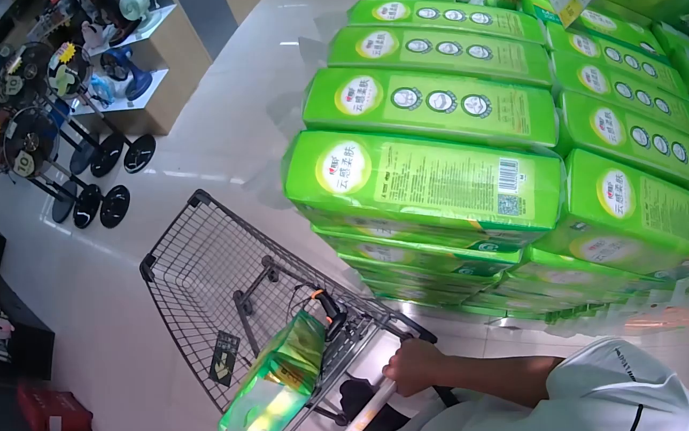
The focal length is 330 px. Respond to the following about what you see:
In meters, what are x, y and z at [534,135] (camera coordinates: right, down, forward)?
(0.227, -0.097, 0.340)

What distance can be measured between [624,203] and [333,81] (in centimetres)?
40.8

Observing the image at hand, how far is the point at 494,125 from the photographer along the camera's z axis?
13.88 inches

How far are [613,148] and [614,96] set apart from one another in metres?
0.109

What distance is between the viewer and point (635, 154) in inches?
11.82

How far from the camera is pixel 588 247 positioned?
1.187ft

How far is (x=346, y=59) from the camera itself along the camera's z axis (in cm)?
43.2

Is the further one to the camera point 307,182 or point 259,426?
point 259,426

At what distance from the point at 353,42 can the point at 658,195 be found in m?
0.481

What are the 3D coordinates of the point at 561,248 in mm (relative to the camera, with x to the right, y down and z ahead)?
(304, 47, 389)

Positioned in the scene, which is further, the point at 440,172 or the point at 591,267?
the point at 591,267

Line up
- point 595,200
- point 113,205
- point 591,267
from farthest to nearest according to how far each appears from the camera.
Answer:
1. point 113,205
2. point 591,267
3. point 595,200

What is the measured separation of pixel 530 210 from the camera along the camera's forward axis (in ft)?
1.029

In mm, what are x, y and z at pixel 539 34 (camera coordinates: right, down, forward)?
(304, -295, 401)

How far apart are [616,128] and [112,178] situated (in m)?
2.820

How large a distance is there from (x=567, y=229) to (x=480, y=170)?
142 millimetres

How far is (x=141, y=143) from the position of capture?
213.7 centimetres

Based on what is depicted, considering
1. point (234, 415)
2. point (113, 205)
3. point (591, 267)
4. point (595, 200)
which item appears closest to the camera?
point (595, 200)

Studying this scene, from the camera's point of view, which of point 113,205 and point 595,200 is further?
point 113,205

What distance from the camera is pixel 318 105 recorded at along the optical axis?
41.2 centimetres

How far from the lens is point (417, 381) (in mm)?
514

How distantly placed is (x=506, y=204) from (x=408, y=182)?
0.362 feet

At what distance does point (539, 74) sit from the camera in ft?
1.205
